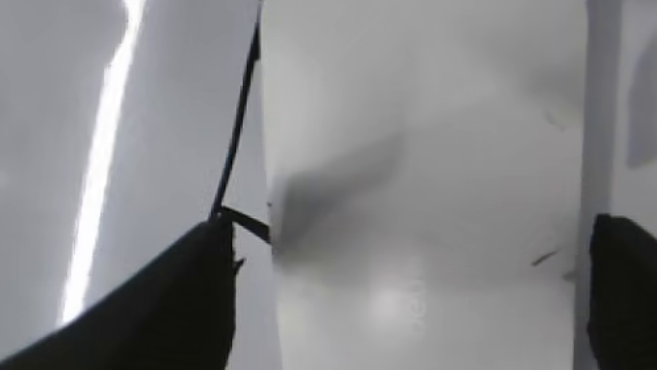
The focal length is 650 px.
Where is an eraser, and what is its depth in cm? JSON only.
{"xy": [418, 190], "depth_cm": 12.0}
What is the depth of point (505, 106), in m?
0.114
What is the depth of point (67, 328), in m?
0.082
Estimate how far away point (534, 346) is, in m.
0.126
